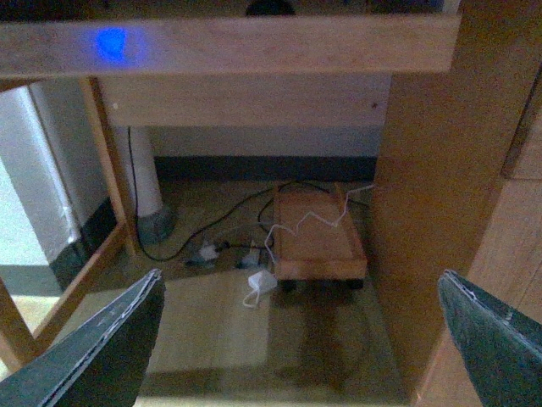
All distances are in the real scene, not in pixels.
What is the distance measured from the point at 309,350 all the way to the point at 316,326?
0.209 feet

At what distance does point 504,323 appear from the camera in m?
0.076

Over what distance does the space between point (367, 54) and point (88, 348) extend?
1.006 ft

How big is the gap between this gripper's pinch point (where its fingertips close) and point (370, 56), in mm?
264

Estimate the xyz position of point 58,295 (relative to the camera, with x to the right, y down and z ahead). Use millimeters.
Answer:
(-561, 231, 879)

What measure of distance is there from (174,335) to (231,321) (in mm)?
138

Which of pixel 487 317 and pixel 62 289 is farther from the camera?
pixel 62 289

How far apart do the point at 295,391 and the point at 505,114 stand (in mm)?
624

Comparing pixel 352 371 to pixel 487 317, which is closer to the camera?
pixel 487 317

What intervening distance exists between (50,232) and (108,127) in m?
0.315

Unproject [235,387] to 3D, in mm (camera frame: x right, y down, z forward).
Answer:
(-77, 380, 711)

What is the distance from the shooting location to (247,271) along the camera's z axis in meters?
0.959

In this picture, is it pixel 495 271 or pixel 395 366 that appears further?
pixel 395 366

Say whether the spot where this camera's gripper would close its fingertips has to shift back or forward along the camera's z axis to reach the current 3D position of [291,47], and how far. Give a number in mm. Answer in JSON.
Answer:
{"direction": "forward", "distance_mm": 194}

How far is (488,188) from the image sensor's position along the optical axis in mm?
422

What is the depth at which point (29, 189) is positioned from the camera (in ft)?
2.638

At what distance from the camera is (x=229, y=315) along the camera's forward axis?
2.780 ft

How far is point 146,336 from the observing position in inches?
3.48

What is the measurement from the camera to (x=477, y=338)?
85 mm

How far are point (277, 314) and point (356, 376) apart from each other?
0.233m

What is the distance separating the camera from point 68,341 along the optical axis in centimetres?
7.1

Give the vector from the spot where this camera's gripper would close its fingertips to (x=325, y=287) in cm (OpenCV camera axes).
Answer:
(13.9, 19.2, 81.1)

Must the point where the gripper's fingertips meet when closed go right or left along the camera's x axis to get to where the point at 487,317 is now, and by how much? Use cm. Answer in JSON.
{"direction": "right", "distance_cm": 4.4}

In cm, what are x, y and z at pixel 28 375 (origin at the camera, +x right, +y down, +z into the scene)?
(-4.5, 3.1, 6.2)

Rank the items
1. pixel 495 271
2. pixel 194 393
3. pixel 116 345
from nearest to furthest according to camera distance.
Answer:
pixel 116 345
pixel 495 271
pixel 194 393

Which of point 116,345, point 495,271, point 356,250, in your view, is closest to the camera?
point 116,345

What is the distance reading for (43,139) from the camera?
31.86 inches
